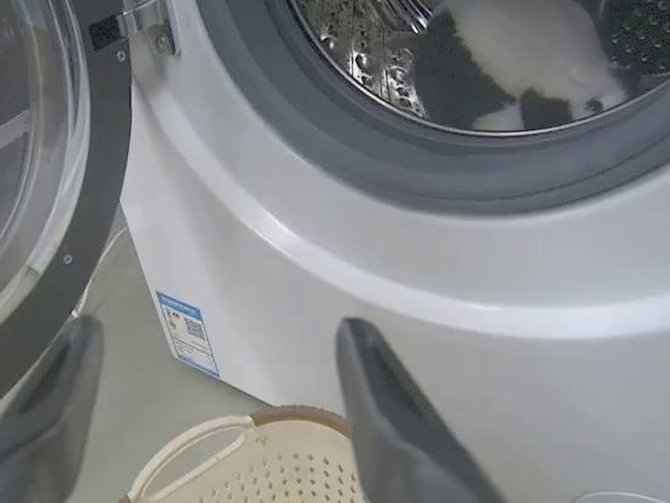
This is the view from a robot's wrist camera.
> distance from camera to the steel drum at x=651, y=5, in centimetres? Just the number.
60.6
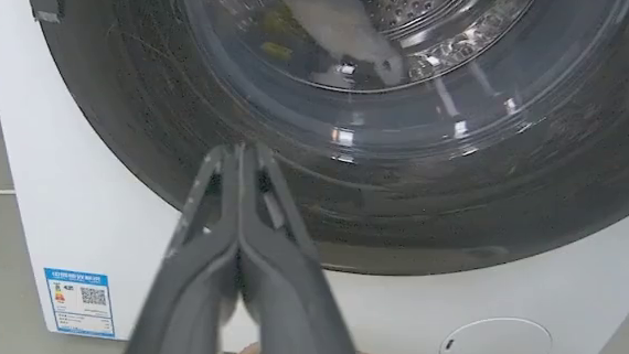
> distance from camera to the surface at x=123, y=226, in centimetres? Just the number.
50.6
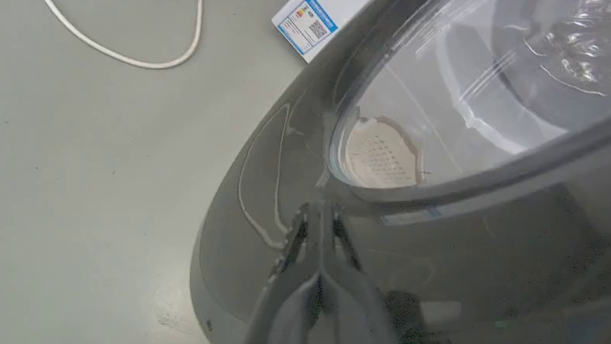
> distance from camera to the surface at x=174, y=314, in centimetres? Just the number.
54.0
